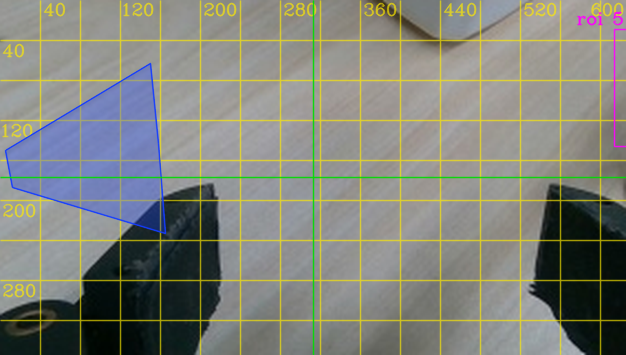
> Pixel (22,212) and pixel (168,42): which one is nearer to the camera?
That would be pixel (22,212).
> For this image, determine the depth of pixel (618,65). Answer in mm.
Estimated at 186 millimetres.
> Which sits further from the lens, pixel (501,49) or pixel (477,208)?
Pixel (501,49) is deeper.
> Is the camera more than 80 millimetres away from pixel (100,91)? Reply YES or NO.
YES.
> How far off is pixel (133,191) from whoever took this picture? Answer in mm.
Estimated at 143 millimetres.
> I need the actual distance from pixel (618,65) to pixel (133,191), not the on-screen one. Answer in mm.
The distance is about 188 millimetres.
